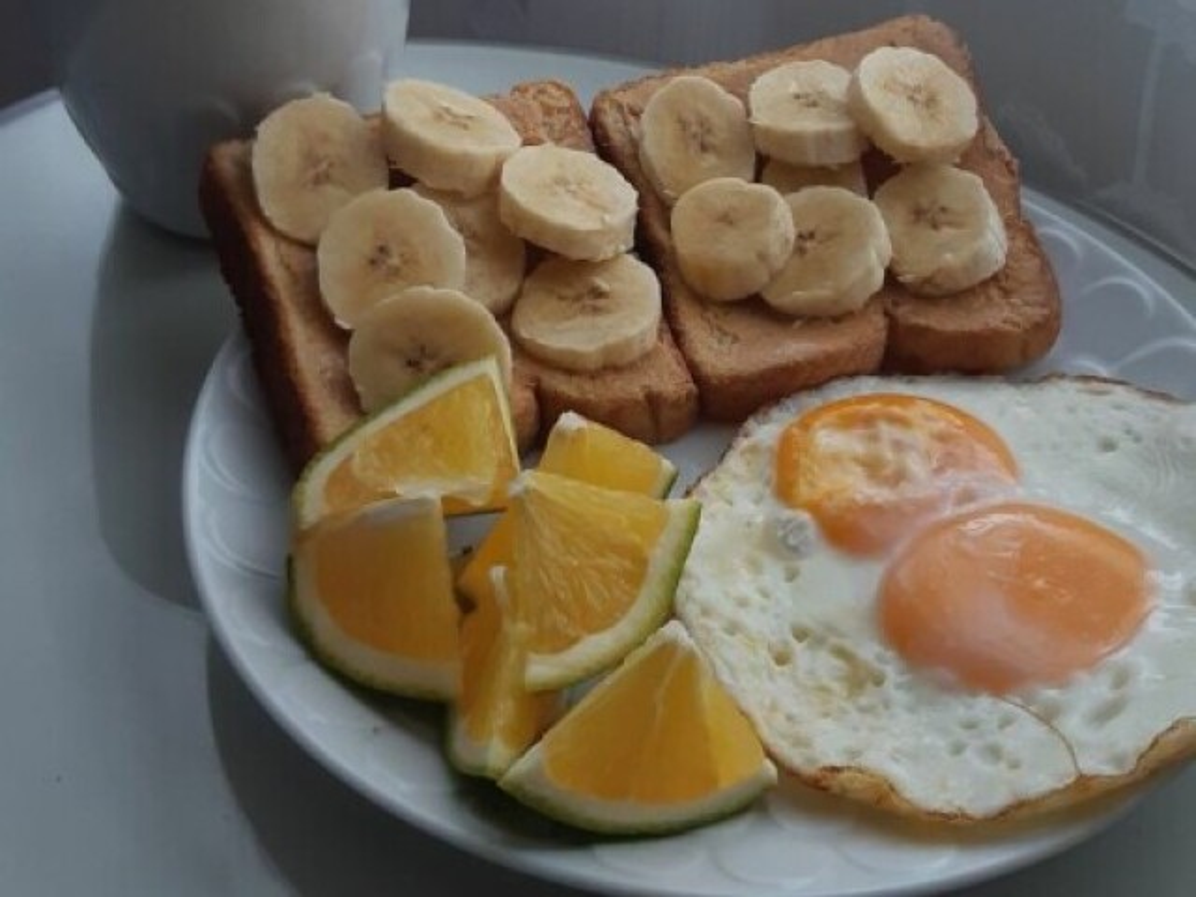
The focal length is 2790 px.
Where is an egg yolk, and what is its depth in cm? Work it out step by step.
Pixel: (1013, 597)
Edges: (879, 606), (1146, 585)
Apparent size = sqrt((1146 - 879)^2 + (606 - 585)^2) = 268 px
Physical size ≈ 5.3 cm
Depth = focal length * physical size / apparent size = 2790 * 5.3 / 268 = 55.2 cm
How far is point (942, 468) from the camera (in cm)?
57.9
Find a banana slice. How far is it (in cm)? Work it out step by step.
Pixel: (419, 342)
Edges: (350, 365), (494, 320)
Apparent size = sqrt((494 - 350)^2 + (365 - 320)^2) = 151 px
Physical size ≈ 3.1 cm
Depth = focal length * physical size / apparent size = 2790 * 3.1 / 151 = 57.3 cm
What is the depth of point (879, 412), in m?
0.59
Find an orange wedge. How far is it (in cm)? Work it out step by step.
Pixel: (647, 748)
Edges: (505, 789), (746, 718)
Apparent size = sqrt((746 - 505)^2 + (789 - 718)^2) = 251 px
Physical size ≈ 4.5 cm
Depth = focal length * physical size / apparent size = 2790 * 4.5 / 251 = 50.0 cm
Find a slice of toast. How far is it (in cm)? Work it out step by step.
Pixel: (320, 342)
Edges: (223, 271), (690, 380)
Apparent size = sqrt((690 - 223)^2 + (380 - 271)^2) = 480 px
Physical size ≈ 10.3 cm
Depth = focal length * physical size / apparent size = 2790 * 10.3 / 480 = 59.9 cm
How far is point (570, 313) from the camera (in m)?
0.60
